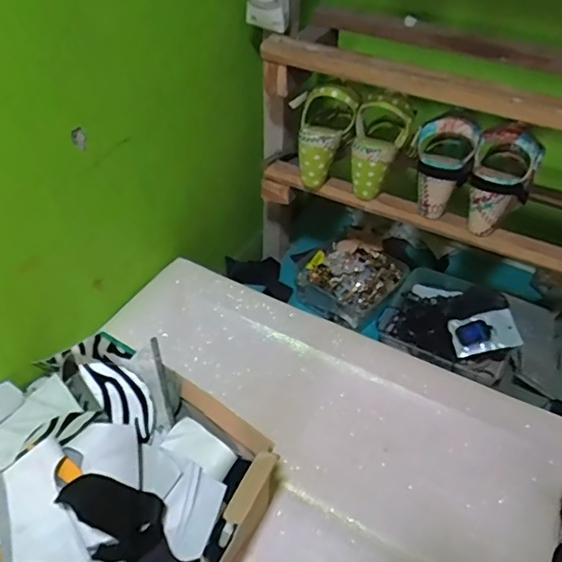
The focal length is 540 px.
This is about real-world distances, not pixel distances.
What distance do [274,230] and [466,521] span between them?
606 millimetres

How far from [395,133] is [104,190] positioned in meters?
0.484

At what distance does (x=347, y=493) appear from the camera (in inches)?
24.27

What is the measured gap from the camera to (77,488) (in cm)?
45.8

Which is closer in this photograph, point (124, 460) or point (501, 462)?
point (124, 460)

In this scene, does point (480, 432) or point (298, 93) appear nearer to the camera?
point (480, 432)

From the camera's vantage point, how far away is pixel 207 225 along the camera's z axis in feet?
3.080

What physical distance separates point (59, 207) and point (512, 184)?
55.0 cm

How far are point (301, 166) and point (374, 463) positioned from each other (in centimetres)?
42.8

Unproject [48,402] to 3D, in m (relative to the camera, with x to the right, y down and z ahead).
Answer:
(-0.243, 0.127, 0.568)

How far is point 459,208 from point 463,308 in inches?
7.56

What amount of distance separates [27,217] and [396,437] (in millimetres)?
480

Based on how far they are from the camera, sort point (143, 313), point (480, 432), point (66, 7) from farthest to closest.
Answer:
point (143, 313) > point (480, 432) > point (66, 7)

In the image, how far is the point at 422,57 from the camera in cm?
82.1

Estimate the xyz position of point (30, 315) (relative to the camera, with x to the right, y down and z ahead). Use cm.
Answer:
(-29.4, 4.0, 63.8)

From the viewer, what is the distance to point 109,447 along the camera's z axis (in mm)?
493

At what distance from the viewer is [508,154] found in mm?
798

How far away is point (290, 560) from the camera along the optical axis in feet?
1.796

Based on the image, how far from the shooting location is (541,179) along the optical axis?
1.012 metres

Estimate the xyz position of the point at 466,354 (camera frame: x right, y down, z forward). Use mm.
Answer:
(284, 112, 833)

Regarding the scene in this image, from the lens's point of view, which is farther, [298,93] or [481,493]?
[298,93]

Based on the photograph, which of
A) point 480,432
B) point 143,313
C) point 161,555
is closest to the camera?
point 161,555

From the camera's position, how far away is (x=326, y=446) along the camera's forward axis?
642 mm
